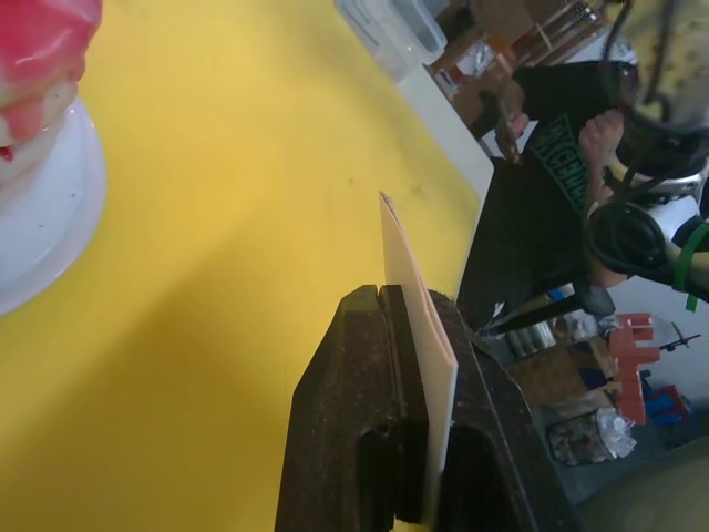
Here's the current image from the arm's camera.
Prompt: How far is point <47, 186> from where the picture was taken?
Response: 0.115 m

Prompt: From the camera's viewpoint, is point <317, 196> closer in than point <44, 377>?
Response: no

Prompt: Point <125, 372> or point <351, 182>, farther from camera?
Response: point <351, 182>

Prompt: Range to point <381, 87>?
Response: 0.379 m

